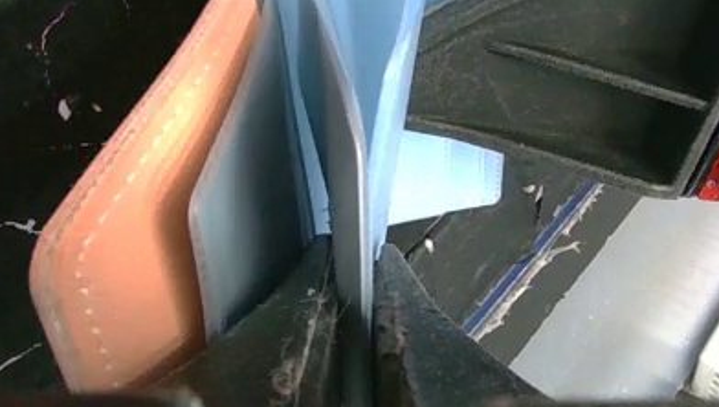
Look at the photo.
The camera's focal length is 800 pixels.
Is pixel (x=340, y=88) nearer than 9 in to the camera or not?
Yes.
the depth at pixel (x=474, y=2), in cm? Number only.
16.0
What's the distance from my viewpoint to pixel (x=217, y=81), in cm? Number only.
11.5
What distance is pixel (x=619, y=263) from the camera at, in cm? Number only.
45.0
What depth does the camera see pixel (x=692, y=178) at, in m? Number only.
0.176
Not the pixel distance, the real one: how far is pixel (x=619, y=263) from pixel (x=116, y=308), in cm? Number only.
39.3
